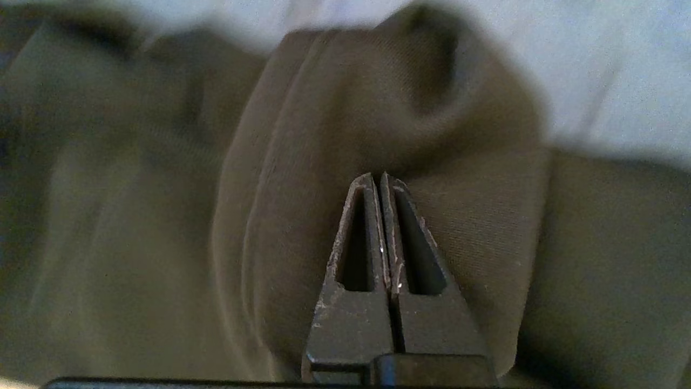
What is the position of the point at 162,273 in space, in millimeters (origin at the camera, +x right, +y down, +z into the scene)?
(-111, 46, 207)

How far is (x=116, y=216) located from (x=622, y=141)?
0.961ft

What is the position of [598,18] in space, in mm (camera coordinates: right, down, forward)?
(129, -91, 176)

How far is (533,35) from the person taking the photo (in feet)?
0.596

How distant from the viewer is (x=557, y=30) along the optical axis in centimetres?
18.0

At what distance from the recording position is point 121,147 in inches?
8.90

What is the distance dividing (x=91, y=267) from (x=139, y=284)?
0.127 feet

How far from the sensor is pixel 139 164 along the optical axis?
0.222 m

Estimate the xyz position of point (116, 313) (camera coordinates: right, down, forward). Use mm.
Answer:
(-141, 72, 211)

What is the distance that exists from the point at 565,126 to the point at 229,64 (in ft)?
0.650

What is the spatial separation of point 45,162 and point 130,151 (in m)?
0.058

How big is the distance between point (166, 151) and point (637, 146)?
0.264m

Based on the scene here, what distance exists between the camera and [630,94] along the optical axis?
17.3 centimetres

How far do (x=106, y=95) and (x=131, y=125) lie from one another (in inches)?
0.97

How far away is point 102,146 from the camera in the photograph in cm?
22.6

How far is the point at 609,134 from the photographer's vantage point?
0.175m

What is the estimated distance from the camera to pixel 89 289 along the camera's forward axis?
21.6 cm

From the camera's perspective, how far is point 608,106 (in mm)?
175
